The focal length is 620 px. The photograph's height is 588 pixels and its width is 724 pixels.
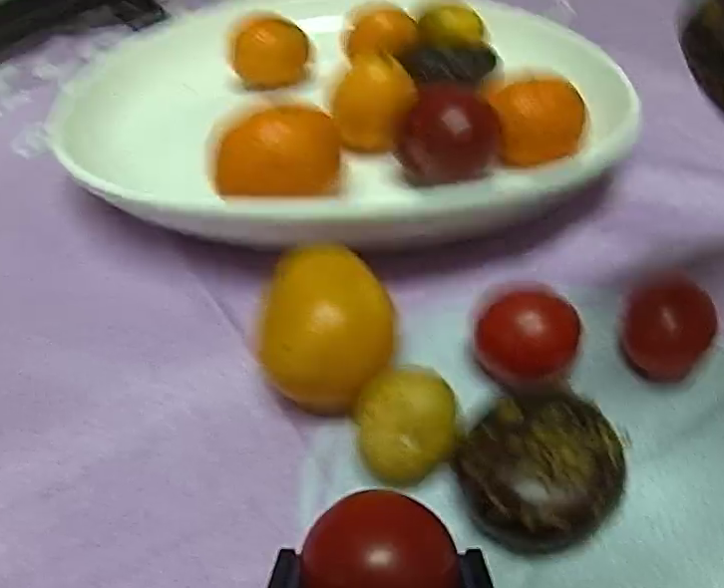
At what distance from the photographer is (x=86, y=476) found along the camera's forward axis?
5.77 inches

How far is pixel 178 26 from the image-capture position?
31.7cm

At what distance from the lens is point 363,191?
22.3 centimetres

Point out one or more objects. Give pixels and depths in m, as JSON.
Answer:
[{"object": "white plate", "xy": [139, 107], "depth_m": 0.282}, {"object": "red tomato", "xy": [380, 565], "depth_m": 0.097}]

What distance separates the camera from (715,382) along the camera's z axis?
164mm

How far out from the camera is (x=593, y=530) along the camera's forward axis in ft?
0.41

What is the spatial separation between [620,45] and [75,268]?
0.34m

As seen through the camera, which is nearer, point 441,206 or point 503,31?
point 441,206

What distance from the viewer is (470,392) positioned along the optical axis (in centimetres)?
16.4

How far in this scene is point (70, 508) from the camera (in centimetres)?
13.9

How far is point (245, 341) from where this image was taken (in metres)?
0.18

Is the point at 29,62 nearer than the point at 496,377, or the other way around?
the point at 496,377

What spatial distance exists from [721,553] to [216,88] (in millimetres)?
300

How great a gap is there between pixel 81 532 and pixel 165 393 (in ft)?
0.15

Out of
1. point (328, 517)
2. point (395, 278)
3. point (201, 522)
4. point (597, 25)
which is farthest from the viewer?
point (597, 25)

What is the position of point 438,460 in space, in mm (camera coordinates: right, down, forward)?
(18, 38, 138)

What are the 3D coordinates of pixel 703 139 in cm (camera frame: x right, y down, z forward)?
(17.0, -8.6, 27.2)

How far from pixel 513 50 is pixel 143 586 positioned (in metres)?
0.31
